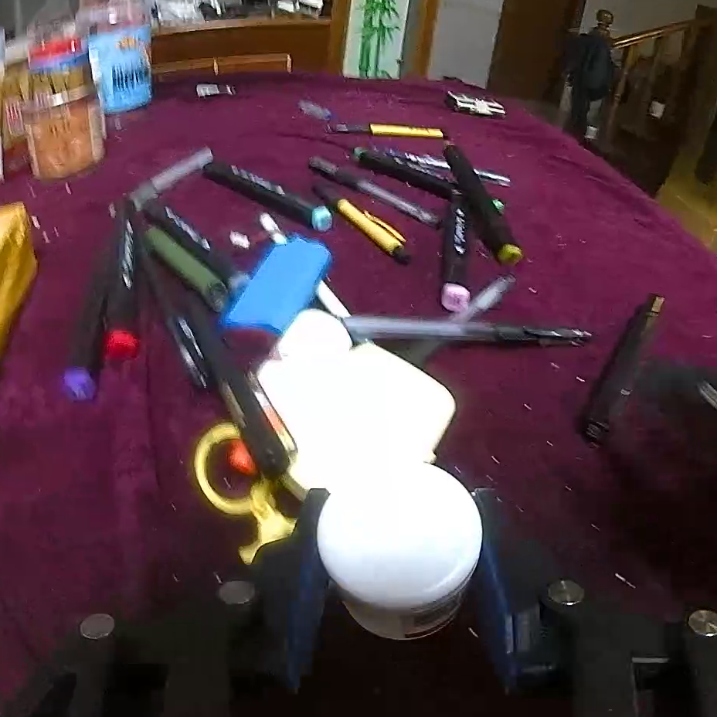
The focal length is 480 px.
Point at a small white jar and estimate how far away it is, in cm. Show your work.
Location: (399, 560)
Edges: (320, 560), (482, 545)
Size in pixels = sqrt((482 - 320)**2 + (560 - 545)**2) = 163 px
Actual size ~ 3.4 cm
Distance = focal length * actual size / size in pixels = 480 * 3.4 / 163 = 10.0 cm
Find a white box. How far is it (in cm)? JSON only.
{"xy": [358, 405], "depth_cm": 17.2}
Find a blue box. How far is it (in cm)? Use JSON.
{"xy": [276, 284], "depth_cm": 21.0}
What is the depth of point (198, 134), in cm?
38.4
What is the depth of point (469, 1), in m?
3.460
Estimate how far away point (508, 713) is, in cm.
11.7
